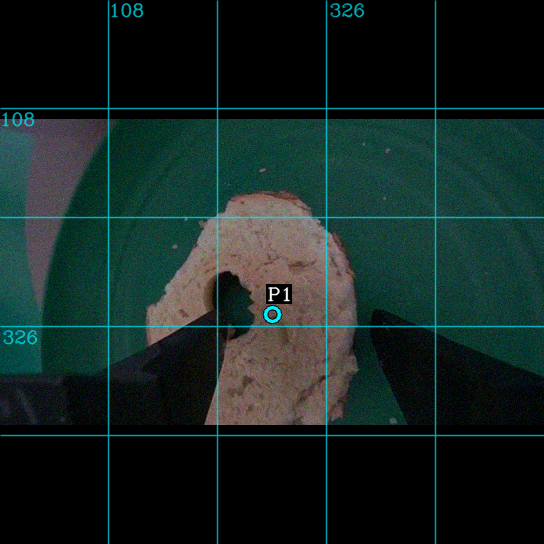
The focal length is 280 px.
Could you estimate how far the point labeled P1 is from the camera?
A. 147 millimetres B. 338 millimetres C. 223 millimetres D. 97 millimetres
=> D.
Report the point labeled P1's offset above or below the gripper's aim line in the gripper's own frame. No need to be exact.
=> Up 9 millimetres.
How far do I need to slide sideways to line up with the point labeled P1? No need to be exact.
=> Left 12 millimetres.
